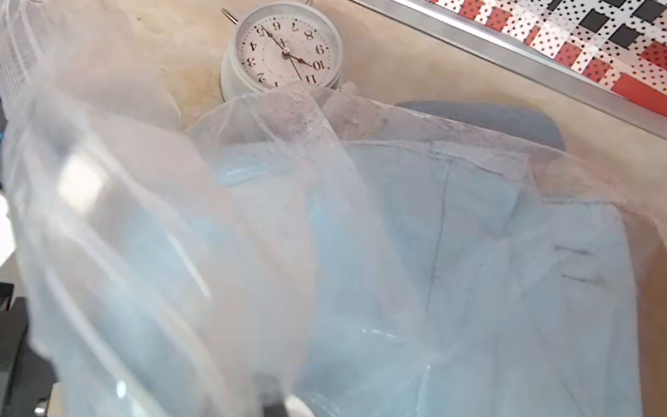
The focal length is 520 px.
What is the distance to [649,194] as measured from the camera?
0.559 m

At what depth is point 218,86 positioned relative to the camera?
49.1 cm

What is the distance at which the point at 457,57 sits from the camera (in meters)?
0.564

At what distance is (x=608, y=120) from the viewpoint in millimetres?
585

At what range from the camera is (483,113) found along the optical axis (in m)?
0.545

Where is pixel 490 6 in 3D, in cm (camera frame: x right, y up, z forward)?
(16.4, 20.5, 58.0)

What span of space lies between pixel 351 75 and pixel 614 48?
0.874 feet

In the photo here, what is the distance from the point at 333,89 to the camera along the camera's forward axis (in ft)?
1.529

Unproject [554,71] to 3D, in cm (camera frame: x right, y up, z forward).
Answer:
(23.1, 14.3, 60.4)

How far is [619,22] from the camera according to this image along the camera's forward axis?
0.549m

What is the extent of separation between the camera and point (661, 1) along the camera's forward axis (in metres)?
0.518

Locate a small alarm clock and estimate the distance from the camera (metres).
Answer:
(284,56), 0.461 metres
